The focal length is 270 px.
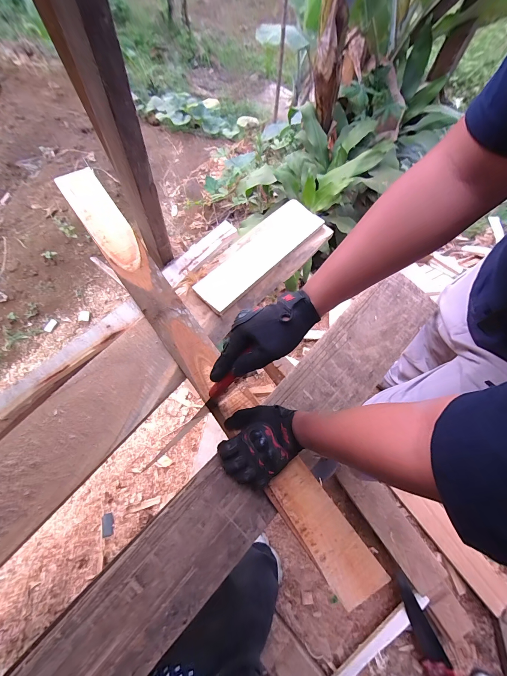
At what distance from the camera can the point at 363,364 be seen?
598 millimetres

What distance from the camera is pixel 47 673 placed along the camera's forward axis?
423mm

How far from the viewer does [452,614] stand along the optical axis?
0.927 meters

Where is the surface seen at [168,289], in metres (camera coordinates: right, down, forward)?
(-0.191, -0.111, 0.622)

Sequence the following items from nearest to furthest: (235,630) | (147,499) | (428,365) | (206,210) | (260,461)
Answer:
1. (260,461)
2. (235,630)
3. (428,365)
4. (147,499)
5. (206,210)

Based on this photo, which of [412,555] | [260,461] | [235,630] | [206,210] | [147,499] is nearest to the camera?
[260,461]

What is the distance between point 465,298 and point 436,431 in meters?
0.422

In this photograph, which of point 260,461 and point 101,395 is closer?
point 260,461

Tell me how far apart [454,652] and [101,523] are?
1.315m

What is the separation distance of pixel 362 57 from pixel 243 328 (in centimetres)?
149.3

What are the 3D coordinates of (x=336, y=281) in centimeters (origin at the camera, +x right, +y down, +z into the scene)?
(11.3, -7.7, 37.2)

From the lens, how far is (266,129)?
192.0cm

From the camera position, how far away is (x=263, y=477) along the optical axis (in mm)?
471

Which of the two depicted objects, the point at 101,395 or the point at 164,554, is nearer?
the point at 164,554

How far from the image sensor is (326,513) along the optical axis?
48.2 centimetres

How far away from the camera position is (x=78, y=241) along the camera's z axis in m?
2.057

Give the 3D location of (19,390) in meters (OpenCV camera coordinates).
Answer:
(-0.473, 0.106, 0.556)

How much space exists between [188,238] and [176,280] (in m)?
1.715

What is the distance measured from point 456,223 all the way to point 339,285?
148 millimetres

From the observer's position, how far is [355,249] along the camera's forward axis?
360mm

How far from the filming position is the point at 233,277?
643 mm

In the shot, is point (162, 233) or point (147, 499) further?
point (147, 499)

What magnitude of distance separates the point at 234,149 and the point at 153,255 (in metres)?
2.303
